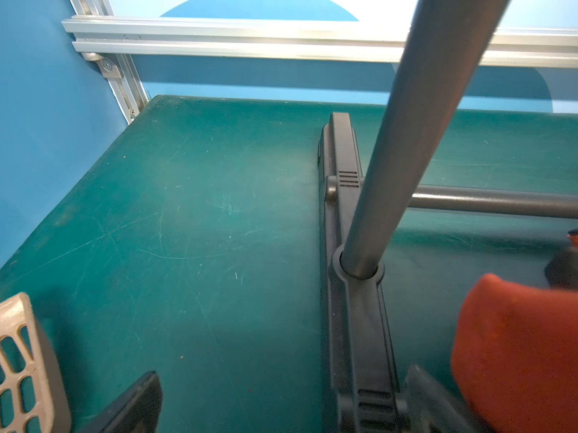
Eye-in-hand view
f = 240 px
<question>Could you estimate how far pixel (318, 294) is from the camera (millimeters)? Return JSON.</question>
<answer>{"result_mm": 174}</answer>
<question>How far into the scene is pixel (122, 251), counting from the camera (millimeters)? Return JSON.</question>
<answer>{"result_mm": 193}</answer>
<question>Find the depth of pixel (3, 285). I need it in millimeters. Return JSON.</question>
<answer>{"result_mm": 172}</answer>
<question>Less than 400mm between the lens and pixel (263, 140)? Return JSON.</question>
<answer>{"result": true}</answer>
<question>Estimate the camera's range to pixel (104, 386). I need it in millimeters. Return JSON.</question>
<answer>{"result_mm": 134}</answer>
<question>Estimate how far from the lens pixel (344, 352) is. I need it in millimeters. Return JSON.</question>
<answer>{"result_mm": 120}</answer>
